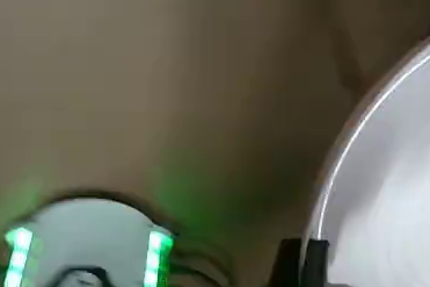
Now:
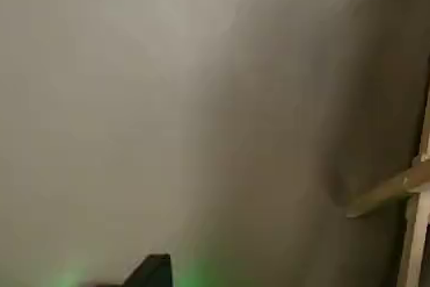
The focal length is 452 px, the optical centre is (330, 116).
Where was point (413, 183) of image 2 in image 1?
out of view
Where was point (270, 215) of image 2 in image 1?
[273, 101]
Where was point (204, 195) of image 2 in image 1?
[202, 83]
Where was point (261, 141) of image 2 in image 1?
[274, 19]
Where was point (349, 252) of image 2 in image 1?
hidden
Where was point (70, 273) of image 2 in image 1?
[33, 180]
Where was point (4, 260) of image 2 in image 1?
out of view
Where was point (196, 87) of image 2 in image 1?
out of view
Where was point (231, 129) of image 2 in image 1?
[241, 5]
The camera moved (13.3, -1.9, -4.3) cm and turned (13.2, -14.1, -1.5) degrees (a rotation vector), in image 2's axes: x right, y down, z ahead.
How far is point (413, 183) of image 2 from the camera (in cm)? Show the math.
Match in image 1: out of view, so can't triangulate
Depth ≈ 34.2 cm
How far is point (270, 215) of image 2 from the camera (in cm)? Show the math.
Match in image 1: (273, 101)
Lens distortion: small
Without the rotation = (273, 101) rotated by (-13.2, 14.1, 1.5) degrees = (384, 207)
Parallax in x = 384 - 270 = 114 px
Pixels from centre = 384 - 330 = 54 px
Depth = (focal length * move right - pixels from centre * move ahead) / parallax = (452 * 13.3 - 54 * (-4.3)) / 114 = (6011.6 - (-232.2)) / 114 = 6243.8 / 114 = 54.8 cm
